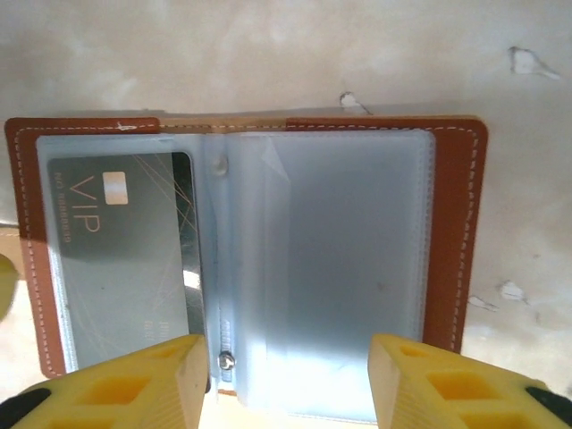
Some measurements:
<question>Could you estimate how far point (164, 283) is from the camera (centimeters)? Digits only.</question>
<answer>12.1</answer>
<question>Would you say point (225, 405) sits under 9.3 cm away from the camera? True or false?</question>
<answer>False.</answer>
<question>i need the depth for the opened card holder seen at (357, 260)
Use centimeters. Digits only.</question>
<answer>10.9</answer>
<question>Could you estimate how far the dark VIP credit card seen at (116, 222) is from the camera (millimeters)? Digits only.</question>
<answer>120</answer>
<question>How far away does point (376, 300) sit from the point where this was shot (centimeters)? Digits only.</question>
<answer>11.1</answer>
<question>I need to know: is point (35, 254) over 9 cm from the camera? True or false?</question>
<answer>True.</answer>
